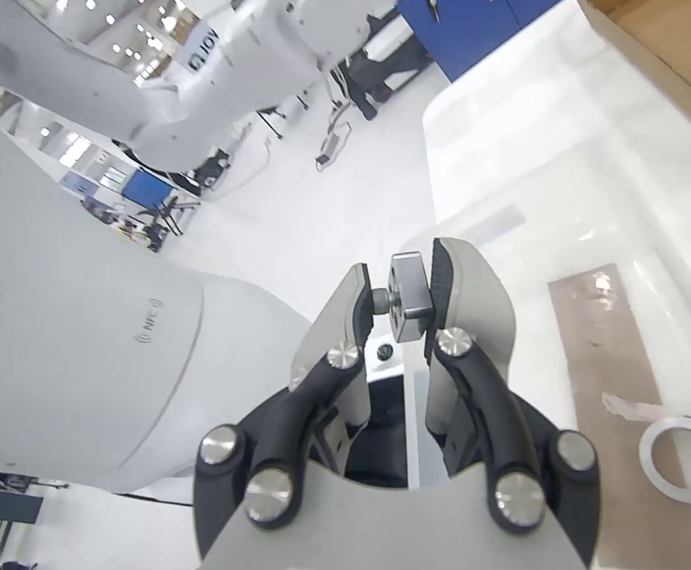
> Please determine how far apart the brown strip at pixel 625,417 and pixel 415,104 are. In cm, please.
195.9
> please estimate depth for pixel 415,104
In cm, please.
181.5
> What's the 3D distance pixel 674,524 to pixel 344,400 (cm)?
25.6
> What distance separates pixel 674,524 from the camera (cm)?
18.3
> Tell me which of the brown strip at pixel 625,417 and pixel 221,458 is more distant from the lens.
brown strip at pixel 625,417
> Which one's nearer, pixel 53,319 or pixel 62,162?
pixel 53,319
> So how far away from us is pixel 344,400 in this picture (cm)?
8.6
